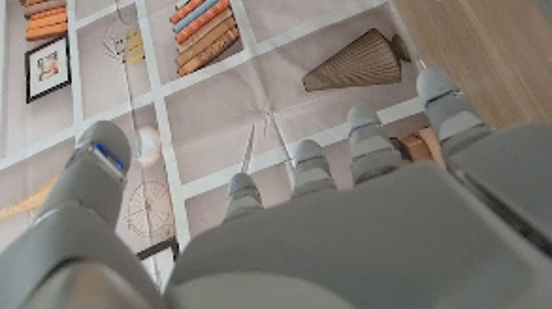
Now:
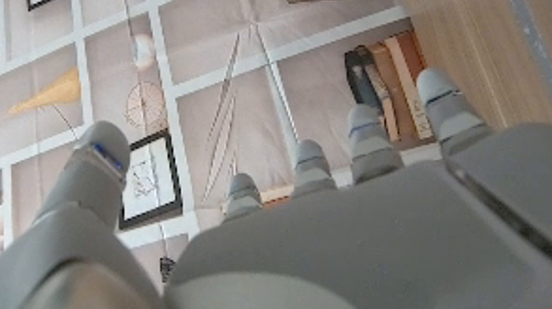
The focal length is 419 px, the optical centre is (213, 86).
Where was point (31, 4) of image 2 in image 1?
[29, 96]
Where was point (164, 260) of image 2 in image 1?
out of view
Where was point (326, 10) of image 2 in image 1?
[349, 98]
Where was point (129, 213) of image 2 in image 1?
out of view
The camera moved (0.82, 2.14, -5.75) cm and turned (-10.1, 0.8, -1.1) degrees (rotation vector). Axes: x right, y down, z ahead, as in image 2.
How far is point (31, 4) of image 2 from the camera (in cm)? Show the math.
Match in image 1: (29, 96)
Lens distortion: small, but non-square pixels can throw off triangulation
Depth by eye ≈ 78.6 cm
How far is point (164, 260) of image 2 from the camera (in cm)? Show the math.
Match in image 1: out of view, so can't triangulate
Depth by eye ≈ 56.3 cm
